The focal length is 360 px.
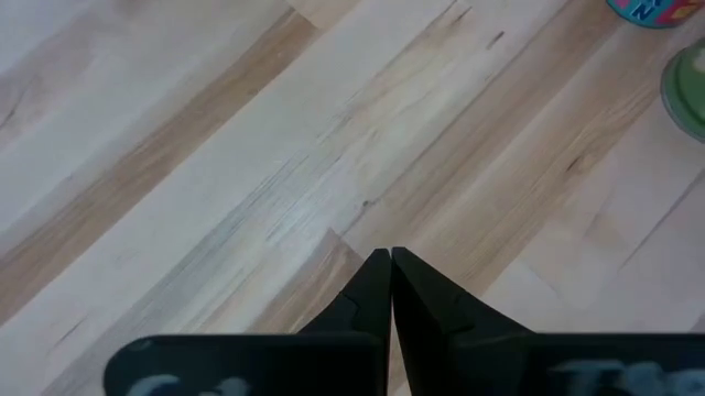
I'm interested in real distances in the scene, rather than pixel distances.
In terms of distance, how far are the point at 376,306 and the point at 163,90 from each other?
0.219m

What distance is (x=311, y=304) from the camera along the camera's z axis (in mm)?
193

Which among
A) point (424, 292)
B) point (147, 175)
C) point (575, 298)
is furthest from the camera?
point (147, 175)

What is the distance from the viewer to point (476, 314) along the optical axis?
0.213ft

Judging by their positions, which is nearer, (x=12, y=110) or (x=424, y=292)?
(x=424, y=292)

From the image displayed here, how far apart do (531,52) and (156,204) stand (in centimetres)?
24.6

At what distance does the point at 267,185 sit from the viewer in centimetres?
20.8

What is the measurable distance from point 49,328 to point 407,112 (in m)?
0.236

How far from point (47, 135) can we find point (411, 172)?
225 mm

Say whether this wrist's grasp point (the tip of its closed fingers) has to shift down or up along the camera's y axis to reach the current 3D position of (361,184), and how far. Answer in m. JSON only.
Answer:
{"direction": "up", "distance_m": 0.029}

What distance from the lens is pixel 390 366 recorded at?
0.187 meters

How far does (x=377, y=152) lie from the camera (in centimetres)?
21.0

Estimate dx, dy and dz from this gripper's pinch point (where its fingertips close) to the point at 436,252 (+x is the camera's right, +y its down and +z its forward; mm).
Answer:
(35, 9, 87)

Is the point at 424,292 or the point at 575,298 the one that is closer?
the point at 424,292

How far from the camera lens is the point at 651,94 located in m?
0.212

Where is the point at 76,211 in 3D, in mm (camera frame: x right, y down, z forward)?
(-165, 6, 208)

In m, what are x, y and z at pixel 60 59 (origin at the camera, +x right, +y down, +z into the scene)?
(-0.193, -0.093, 0.231)

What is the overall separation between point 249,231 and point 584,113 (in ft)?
0.686

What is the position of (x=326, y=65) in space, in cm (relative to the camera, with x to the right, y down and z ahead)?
(-1.8, -8.6, 22.4)

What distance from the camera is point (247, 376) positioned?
3.6 centimetres

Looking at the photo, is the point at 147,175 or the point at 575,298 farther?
the point at 147,175

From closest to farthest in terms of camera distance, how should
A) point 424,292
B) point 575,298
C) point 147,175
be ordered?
point 424,292 < point 575,298 < point 147,175

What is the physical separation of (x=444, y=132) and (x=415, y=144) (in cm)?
1.9

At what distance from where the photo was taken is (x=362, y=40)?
0.745 ft

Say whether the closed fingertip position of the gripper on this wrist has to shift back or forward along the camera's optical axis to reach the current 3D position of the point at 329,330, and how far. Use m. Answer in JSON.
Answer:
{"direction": "back", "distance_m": 0.050}

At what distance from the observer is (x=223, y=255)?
0.200 m

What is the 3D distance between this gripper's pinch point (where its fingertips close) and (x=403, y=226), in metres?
0.093
